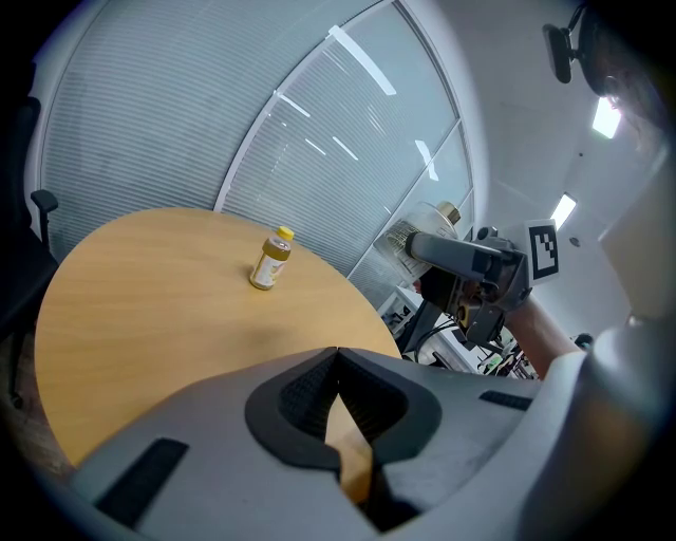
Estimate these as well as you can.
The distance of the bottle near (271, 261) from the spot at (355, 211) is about 833 mm.
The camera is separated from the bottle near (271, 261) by 363 mm.
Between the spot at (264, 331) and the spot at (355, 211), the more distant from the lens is the spot at (355, 211).
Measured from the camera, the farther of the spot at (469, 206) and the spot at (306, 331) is the spot at (469, 206).
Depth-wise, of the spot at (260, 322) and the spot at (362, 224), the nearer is the spot at (260, 322).
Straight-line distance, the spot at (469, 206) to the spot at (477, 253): 2822 mm.
